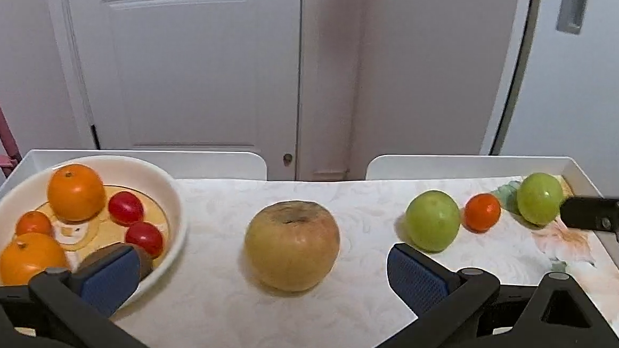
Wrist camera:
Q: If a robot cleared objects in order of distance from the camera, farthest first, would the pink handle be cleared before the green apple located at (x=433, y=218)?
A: yes
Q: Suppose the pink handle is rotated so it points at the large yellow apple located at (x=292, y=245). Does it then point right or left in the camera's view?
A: right
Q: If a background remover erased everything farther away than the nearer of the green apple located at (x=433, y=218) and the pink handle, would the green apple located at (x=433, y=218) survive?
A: yes
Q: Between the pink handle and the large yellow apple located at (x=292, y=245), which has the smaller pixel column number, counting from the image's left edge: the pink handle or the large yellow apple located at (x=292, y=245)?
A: the pink handle
